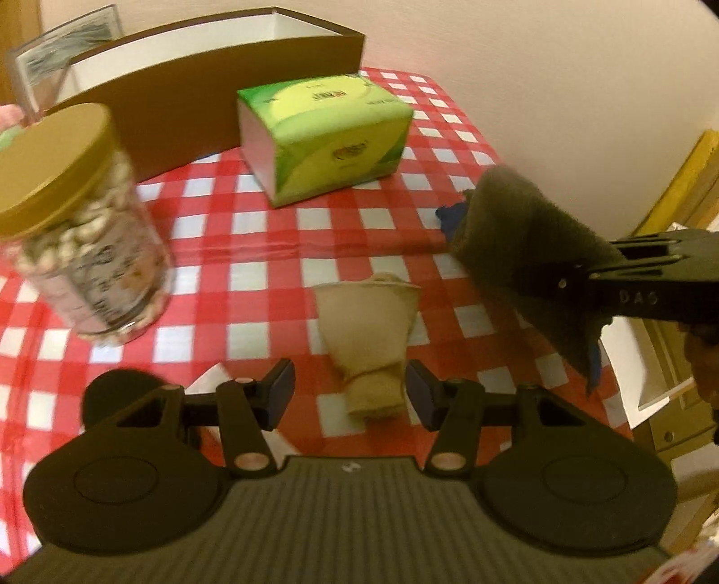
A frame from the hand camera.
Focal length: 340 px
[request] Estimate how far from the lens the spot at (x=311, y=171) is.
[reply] 26.4 cm.
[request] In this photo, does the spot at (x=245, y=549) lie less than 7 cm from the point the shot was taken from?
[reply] Yes.
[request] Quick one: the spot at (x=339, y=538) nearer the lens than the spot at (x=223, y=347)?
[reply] Yes.
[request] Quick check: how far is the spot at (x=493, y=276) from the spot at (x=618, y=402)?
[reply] 17.8 cm.
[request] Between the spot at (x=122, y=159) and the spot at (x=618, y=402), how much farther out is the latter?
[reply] 5.3 cm.
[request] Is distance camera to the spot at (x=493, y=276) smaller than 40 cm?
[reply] Yes.
